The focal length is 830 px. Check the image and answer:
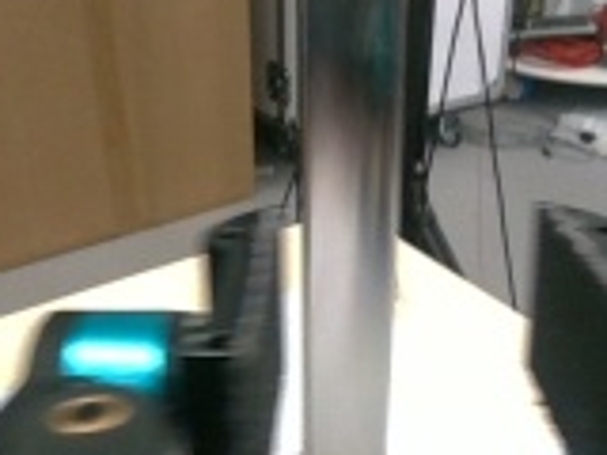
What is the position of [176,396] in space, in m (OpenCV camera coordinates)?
(-0.012, 0.016, 0.076)

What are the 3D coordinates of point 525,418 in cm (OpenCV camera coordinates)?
(10.9, 9.4, 40.0)

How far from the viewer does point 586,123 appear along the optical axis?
8.526ft

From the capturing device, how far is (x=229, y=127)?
1.970 m

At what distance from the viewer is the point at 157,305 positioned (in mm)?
526

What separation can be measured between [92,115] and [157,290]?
4.217ft

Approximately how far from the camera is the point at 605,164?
90.56 inches

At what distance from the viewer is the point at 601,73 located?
2615mm

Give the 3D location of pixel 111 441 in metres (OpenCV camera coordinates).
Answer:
(-0.014, 0.016, 0.062)

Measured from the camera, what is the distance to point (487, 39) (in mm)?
2414

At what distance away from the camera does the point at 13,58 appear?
5.274 feet

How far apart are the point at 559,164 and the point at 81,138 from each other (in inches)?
51.51

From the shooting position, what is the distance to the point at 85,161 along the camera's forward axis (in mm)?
1780

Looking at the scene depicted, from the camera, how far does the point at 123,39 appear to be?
1.726 m
